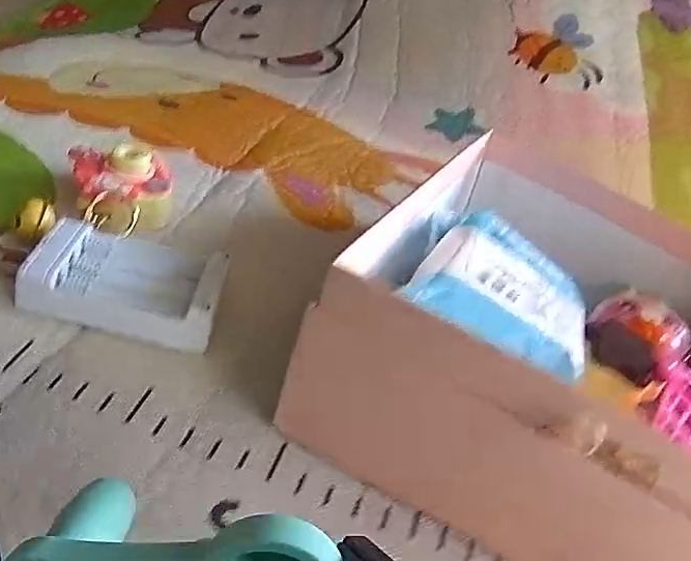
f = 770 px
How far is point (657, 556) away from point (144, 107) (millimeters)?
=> 398 millimetres
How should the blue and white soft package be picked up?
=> Gently, without squeezing too hard
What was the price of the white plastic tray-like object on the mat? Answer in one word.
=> Unknown
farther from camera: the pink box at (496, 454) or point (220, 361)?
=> point (220, 361)
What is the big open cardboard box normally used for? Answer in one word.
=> Storage
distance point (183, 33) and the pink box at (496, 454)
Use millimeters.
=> 634 millimetres
